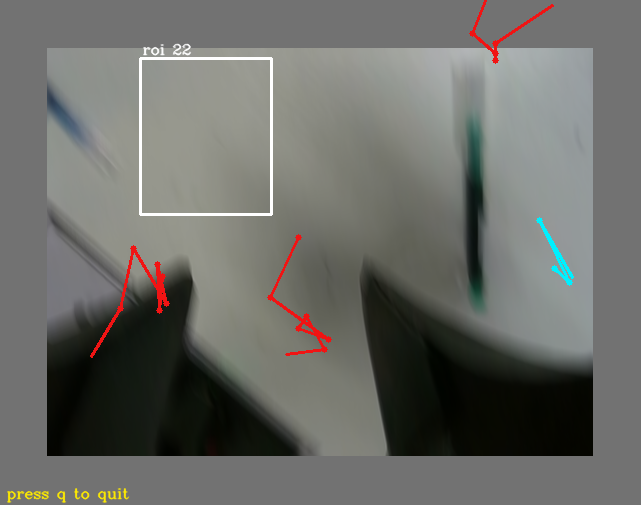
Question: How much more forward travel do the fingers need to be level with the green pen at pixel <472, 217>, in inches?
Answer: 3.0 inches.

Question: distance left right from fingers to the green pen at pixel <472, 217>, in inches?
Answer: Right: 4.4 inches.

